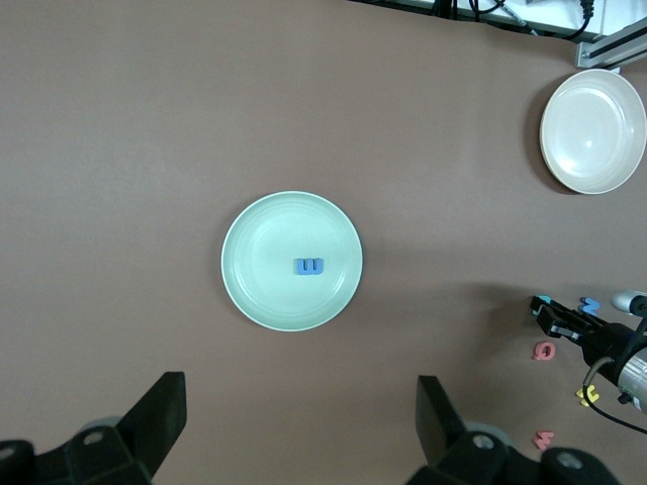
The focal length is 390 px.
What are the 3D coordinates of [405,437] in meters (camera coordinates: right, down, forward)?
(0.129, 0.310, 0.635)

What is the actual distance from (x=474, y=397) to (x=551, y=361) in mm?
155

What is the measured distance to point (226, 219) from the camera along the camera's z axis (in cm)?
55.5

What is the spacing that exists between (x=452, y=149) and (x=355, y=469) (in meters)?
0.53

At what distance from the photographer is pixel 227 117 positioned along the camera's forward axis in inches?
21.42

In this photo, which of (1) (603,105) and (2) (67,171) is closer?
(2) (67,171)

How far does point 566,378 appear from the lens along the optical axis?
27.04 inches

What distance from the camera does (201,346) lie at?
1.845 feet

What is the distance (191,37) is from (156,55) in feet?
0.17

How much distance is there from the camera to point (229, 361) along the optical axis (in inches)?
22.51

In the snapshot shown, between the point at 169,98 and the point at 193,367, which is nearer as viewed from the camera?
the point at 169,98

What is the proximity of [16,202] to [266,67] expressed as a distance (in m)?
0.38

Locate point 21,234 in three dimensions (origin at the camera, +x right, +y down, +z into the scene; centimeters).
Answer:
(-39.8, -1.5, 50.7)

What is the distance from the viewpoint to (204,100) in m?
0.54

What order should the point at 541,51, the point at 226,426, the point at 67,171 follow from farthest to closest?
the point at 541,51, the point at 226,426, the point at 67,171

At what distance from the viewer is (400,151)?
59.6cm

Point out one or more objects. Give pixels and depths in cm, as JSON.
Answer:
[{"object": "cream plate", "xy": [592, 131], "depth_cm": 64.8}, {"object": "green plate", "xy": [291, 261], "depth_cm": 57.1}]

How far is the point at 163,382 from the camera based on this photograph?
0.14m
